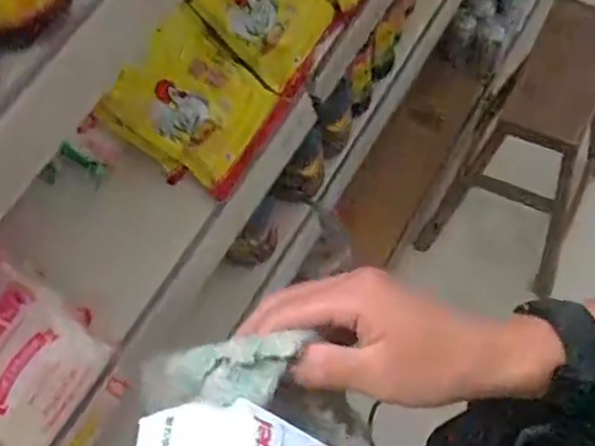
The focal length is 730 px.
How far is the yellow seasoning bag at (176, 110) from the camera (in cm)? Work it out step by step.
Endpoints: (128, 65), (243, 160)
Real span ≈ 16.0 cm
Span in the image = sqrt((243 - 128)^2 + (160 - 65)^2) = 149 px
Distance from the camera = focal length * real span / span in the image = 730 * 16.0 / 149 = 78.4 cm
